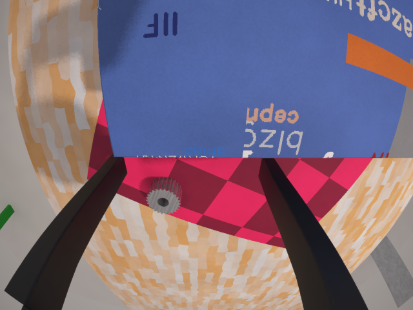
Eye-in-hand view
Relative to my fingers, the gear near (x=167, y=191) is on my left.
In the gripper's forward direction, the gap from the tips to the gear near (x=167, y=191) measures 1.0cm.
